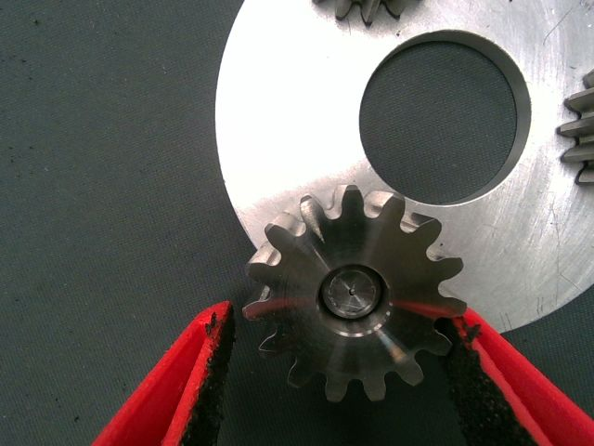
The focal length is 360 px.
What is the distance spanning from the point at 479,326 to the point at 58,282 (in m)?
0.129

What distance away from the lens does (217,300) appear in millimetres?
120

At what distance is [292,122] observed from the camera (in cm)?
10.7

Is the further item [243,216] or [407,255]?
[243,216]

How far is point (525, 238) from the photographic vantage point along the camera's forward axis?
0.363 feet

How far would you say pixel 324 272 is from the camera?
0.254 ft

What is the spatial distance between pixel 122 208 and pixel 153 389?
0.070 metres

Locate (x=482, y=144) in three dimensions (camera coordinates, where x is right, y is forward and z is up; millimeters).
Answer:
(58, 114, 24)

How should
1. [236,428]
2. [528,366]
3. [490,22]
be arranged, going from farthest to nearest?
[236,428], [490,22], [528,366]

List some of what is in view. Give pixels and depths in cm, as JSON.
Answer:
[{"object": "large gear", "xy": [355, 291], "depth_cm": 8.2}]

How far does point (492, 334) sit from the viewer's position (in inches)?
2.95

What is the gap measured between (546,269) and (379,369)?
0.228ft

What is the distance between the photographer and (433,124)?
0.113m

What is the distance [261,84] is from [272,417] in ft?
0.367

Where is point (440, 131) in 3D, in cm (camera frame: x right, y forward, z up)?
(4.4, 11.3, 2.8)

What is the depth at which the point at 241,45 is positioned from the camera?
10.5cm

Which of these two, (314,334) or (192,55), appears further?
(192,55)

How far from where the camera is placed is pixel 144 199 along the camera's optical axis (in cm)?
11.7
